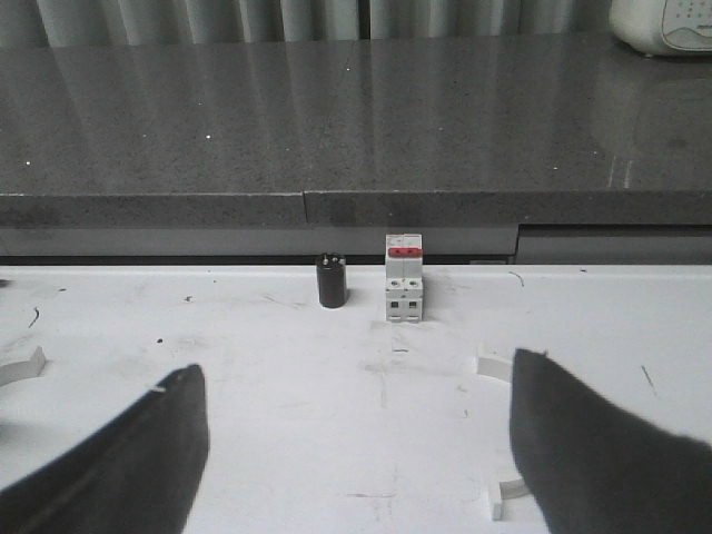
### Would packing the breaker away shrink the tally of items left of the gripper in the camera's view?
no

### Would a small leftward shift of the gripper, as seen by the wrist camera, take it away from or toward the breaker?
away from

